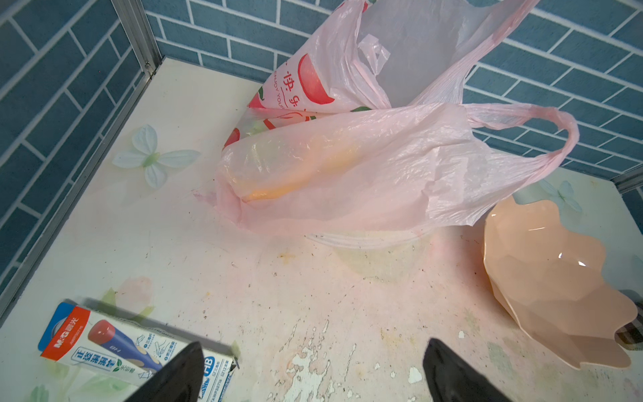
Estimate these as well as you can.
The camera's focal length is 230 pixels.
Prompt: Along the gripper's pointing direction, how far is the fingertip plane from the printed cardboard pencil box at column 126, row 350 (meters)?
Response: 0.093

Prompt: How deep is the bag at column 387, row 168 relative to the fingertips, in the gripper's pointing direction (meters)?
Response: 0.162

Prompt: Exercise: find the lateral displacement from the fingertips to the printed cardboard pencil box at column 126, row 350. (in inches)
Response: left: 8.0

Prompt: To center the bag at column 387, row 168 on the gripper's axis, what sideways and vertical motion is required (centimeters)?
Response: right: 7.4, up: 2.4

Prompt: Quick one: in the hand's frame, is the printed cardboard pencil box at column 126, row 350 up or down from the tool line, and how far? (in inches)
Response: down: 5.6

